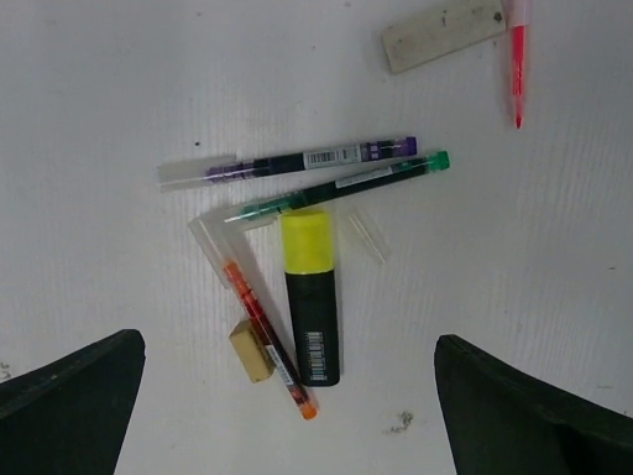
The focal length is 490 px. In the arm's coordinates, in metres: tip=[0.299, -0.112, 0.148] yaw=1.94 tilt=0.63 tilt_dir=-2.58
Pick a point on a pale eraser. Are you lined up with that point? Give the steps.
Pale eraser: pixel (464, 21)
Spot straight below the gripper: (324, 263)
Error right in the picture ≈ 0.063 m
Error up in the picture ≈ 0.115 m
Picture right, in the arm's axes = (cos(yaw), sin(yaw)) = (cos(1.94), sin(1.94)) = (-0.361, 0.933)
Picture up, in the arm's axes = (-sin(yaw), cos(yaw)) = (-0.933, -0.361)
Move = error right × picture right + error up × picture up = 0.063 × (-0.361, 0.933) + 0.115 × (-0.933, -0.361) = (-0.130, 0.017) m
Goal = tip + move = (0.299, -0.112) + (-0.130, 0.017) = (0.169, -0.095) m
Length of the move = √((-0.130)² + 0.017²) = 0.131 m
Lined up (within 0.02 m)? 0.131 ≥ 0.02, so no
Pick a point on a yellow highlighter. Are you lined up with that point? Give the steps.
Yellow highlighter: pixel (307, 240)
Spot straight below the gripper: (324, 263)
Error right in the picture ≈ -0.009 m
Error up in the picture ≈ 0.012 m
Picture right, in the arm's axes = (cos(yaw), sin(yaw)) = (cos(1.94), sin(1.94)) = (-0.361, 0.933)
Picture up, in the arm's axes = (-sin(yaw), cos(yaw)) = (-0.933, -0.361)
Move = error right × picture right + error up × picture up = -0.009 × (-0.361, 0.933) + 0.012 × (-0.933, -0.361) = (-0.008, -0.013) m
Goal = tip + move = (0.299, -0.112) + (-0.008, -0.013) = (0.291, -0.125) m
Length of the move = √((-0.008)² + (-0.013)²) = 0.015 m
Lined up (within 0.02 m)? 0.015 < 0.02, so yes
